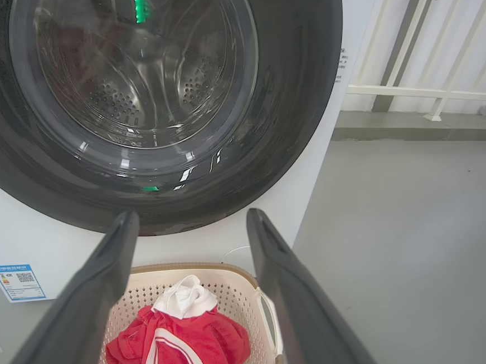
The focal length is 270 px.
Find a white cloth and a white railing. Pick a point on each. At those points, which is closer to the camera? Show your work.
White cloth: at (187, 299), depth ≈ 39.7 cm
White railing: at (482, 58), depth ≈ 142.0 cm
Depths: 39.7 < 142.0
Closer to the camera: white cloth
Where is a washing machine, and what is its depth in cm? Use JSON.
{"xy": [108, 94], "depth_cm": 39.2}
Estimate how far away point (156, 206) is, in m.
0.420
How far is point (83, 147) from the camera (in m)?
0.404
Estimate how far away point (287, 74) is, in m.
0.343
